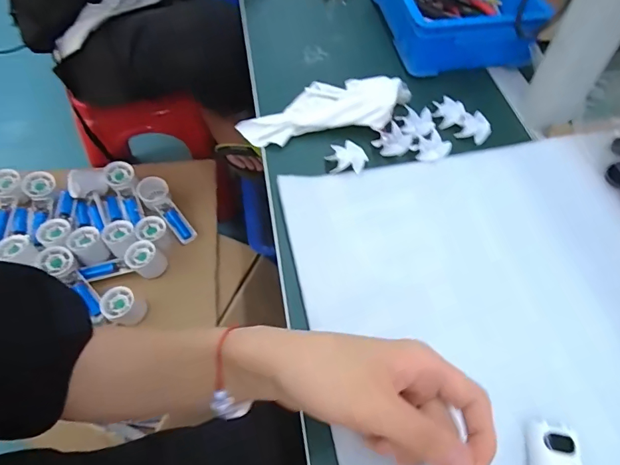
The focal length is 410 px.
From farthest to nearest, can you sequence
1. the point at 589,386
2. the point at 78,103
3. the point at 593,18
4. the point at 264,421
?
the point at 78,103
the point at 264,421
the point at 593,18
the point at 589,386

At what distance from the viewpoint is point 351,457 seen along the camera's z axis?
0.902ft

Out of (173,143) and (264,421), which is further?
(173,143)

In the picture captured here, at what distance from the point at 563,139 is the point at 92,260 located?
810 mm

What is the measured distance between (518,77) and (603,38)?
14.3cm

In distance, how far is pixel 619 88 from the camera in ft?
1.702

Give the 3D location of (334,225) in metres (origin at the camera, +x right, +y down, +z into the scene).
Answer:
(0.024, -0.007, 0.393)

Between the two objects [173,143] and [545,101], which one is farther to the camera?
[173,143]

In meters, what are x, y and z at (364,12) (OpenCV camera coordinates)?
(0.078, -0.311, 0.581)

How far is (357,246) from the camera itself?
391 millimetres

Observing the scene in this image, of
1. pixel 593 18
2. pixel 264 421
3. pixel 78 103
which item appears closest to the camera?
pixel 593 18

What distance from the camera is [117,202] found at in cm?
91.4

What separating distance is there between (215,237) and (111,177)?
0.245 metres

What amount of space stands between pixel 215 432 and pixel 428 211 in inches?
12.99

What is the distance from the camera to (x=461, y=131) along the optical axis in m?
0.443

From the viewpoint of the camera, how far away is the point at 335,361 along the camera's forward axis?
220 mm

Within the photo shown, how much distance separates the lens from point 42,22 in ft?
2.702

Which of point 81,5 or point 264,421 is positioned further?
point 81,5

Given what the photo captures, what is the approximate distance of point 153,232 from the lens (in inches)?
33.57

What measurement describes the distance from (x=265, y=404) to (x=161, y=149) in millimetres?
1165

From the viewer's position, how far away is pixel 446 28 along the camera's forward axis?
17.74 inches

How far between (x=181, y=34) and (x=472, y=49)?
0.431m

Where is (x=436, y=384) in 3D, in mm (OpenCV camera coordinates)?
(70, 84, 224)
